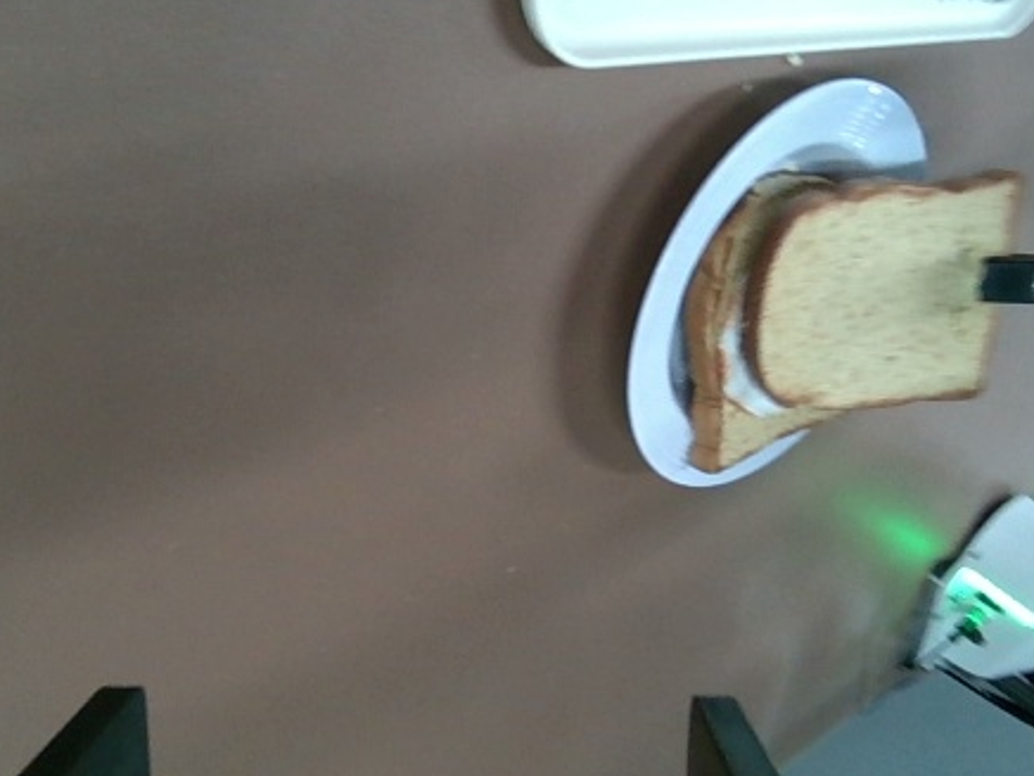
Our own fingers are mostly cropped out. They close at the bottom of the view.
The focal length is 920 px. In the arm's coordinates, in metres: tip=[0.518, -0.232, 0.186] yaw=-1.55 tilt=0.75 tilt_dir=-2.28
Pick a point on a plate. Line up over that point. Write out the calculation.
Plate: pixel (840, 129)
Spot straight below the gripper: (103, 337)
Error right in the image ≈ 0.338 m
Error up in the image ≈ 0.016 m
Image right, in the arm's axes = (cos(yaw), sin(yaw)) = (cos(-1.55), sin(-1.55)) = (0.021, -1.000)
Image up, in the arm's axes = (-sin(yaw), cos(yaw)) = (1.000, 0.021)
Move = error right × image right + error up × image up = 0.338 × (0.021, -1.000) + 0.016 × (1.000, 0.021) = (0.023, -0.338) m
Target = tip + move = (0.518, -0.232) + (0.023, -0.338) = (0.541, -0.570) m
Length of the move = √(0.023² + (-0.338)²) = 0.339 m
Already lined up (within 0.02 m)? 0.339 ≥ 0.02, so no
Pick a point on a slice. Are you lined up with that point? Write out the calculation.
Slice: pixel (866, 316)
Spot straight below the gripper: (103, 337)
Error right in the image ≈ 0.347 m
Error up in the image ≈ -0.073 m (measured parallel to the ground, though from here the point appears above the landing spot)
Image right, in the arm's axes = (cos(yaw), sin(yaw)) = (cos(-1.55), sin(-1.55)) = (0.021, -1.000)
Image up, in the arm's axes = (-sin(yaw), cos(yaw)) = (1.000, 0.021)
Move = error right × image right + error up × image up = 0.347 × (0.021, -1.000) + (-0.073) × (1.000, 0.021) = (-0.066, -0.349) m
Target = tip + move = (0.518, -0.232) + (-0.066, -0.349) = (0.452, -0.581) m
Length of the move = √((-0.066)² + (-0.349)²) = 0.355 m
Lined up (within 0.02 m)? 0.355 ≥ 0.02, so no
